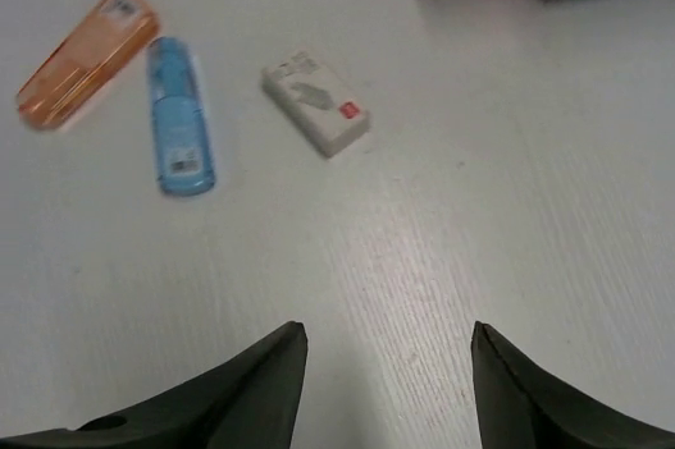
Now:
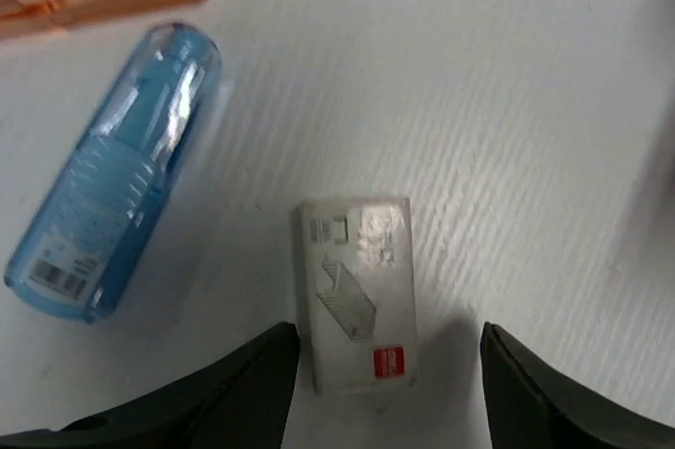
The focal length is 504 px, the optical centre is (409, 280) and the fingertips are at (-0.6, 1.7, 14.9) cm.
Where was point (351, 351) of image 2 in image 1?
[329, 114]
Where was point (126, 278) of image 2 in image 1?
[208, 153]
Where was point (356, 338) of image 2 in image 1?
[327, 109]
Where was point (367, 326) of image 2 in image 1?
[328, 101]
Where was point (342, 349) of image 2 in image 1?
[324, 115]
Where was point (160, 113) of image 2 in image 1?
[177, 75]
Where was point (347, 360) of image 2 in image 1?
[330, 118]
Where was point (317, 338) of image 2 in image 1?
[307, 117]
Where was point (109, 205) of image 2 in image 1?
[183, 124]
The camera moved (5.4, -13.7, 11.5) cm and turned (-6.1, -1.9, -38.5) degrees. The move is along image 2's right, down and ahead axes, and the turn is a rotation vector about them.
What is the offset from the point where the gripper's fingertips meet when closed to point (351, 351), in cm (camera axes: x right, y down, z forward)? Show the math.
In image 1: (329, 114)
Lens distortion: small
Corrected for the turn = (329, 114) rotated by (6.1, 1.9, 38.5) degrees = (485, 47)
Parallax in y = 47 − 351 = -304 px
Pixels from centre = 47 − 280 = -233 px
Depth = (focal length × move down − pixels from centre × move ahead) ÷ parallax = (504 × (-13.7) − (-233) × 11.5) ÷ (-304) = (-6904.8 − (-2679.5)) ÷ (-304) = -4225.3 ÷ (-304) = 13.9 cm
Right of the camera = (x − centre x) × depth ÷ focal length = (351 − 409) × 13.9 ÷ 504 = -1.6 cm
Down from the camera = (y − centre y) × depth ÷ focal length = (351 − 280) × 13.9 ÷ 504 = 2.0 cm
Offset = (right, down, depth) − fingertips = (-1.6, 2.0, 13.9) − (-0.6, 1.7, 14.9) = (-1.0, 0.3, -1.0) cm
Between the fingers? yes
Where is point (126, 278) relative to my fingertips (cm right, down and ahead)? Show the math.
In image 1: (208, 153)
Lens distortion: small
Corrected for the turn = (208, 153) rotated by (6.1, 1.9, 38.5) degrees = (362, 2)
Parallax in y = 2 − 278 = -276 px
Pixels from centre = 2 − 280 = -278 px
Depth = (focal length × move down − pixels from centre × move ahead) ÷ parallax = (504 × (-13.7) − (-278) × 11.5) ÷ (-276) = (-6904.8 − (-3197)) ÷ (-276) = -3707.8 ÷ (-276) = 13.4 cm
Right of the camera = (x − centre x) × depth ÷ focal length = (126 − 409) × 13.4 ÷ 504 = -7.5 cm
Down from the camera = (y − centre y) × depth ÷ focal length = (278 − 280) × 13.4 ÷ 504 = -0.1 cm
Offset = (right, down, depth) − fingertips = (-7.5, -0.1, 13.4) − (-0.6, 1.7, 14.9) = (-6.9, -1.8, -1.5) cm
Between the fingers? no
